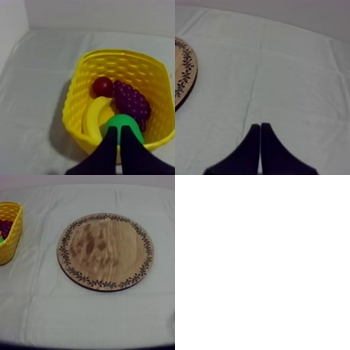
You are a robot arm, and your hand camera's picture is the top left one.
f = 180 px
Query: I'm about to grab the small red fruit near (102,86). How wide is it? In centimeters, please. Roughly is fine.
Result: 5 centimeters.
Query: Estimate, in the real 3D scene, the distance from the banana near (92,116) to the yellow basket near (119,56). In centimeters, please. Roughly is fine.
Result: 15 centimeters.
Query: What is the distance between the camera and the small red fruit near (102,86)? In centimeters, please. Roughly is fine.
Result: 42 centimeters.
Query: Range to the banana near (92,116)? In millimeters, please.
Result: 368 millimeters.
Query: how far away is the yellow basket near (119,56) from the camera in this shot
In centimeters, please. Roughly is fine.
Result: 41 centimeters.
